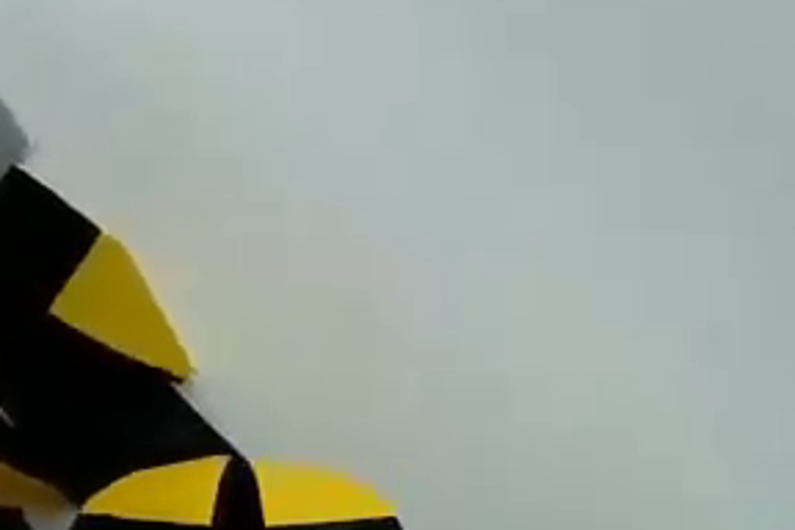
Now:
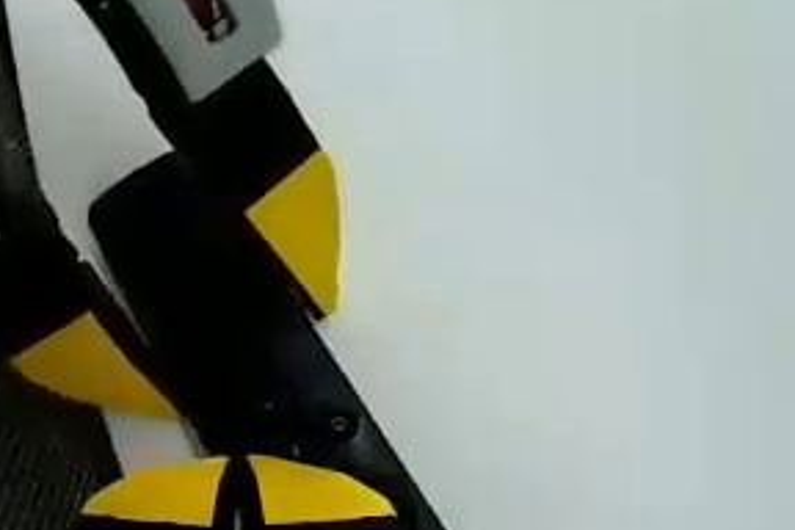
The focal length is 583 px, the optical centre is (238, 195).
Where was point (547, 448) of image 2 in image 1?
[468, 449]
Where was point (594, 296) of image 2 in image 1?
[481, 282]
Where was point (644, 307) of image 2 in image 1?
[541, 277]
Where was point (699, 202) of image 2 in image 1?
[580, 149]
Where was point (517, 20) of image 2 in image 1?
[343, 21]
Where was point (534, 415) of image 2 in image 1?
[443, 420]
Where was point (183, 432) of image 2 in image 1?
hidden
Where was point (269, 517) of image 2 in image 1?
on the gripper
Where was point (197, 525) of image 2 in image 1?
on the gripper
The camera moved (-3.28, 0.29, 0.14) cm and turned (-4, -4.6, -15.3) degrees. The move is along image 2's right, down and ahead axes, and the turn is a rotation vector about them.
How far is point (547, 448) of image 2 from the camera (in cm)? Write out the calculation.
Match in image 1: (468, 449)
Lens distortion: too large to triangulate
Depth by eye ≈ 13.2 cm
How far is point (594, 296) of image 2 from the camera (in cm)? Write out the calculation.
Match in image 1: (481, 282)
Lens distortion: too large to triangulate
Depth by eye ≈ 14.7 cm
